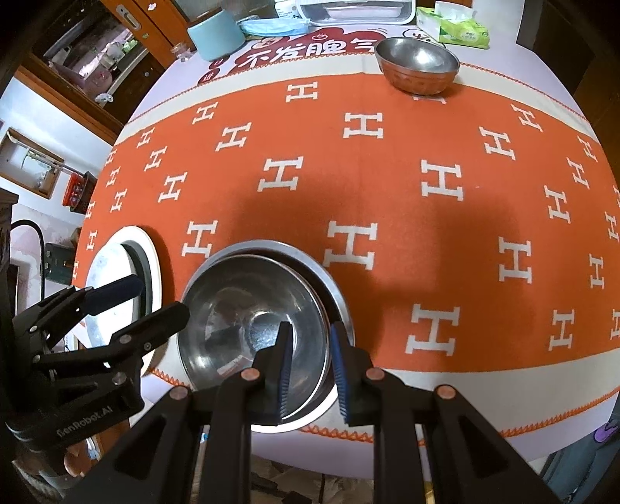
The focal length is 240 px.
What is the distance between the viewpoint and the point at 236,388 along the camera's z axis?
6.9 cm

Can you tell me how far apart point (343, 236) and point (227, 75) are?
417 millimetres

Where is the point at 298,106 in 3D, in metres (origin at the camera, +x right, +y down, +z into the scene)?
(-0.017, -0.214, 0.263)

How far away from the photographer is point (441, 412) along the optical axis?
0.186 feet

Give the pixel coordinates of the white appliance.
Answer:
[352, 9]

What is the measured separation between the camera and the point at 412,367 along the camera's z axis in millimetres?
179

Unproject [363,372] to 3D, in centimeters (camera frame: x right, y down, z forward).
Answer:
(2.0, 4.0, 8.3)

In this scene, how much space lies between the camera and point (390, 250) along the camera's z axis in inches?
7.99

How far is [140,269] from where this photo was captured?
0.790 ft

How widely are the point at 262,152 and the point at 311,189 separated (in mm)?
88

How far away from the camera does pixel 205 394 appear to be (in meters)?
0.071

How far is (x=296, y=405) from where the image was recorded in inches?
5.35

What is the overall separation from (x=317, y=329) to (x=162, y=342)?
0.310 ft

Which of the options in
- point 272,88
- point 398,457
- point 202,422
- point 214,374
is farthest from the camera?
point 272,88

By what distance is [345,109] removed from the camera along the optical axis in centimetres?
24.5

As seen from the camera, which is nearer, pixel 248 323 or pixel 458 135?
pixel 248 323

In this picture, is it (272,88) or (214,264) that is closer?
(214,264)

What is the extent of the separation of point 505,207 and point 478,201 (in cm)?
3.6
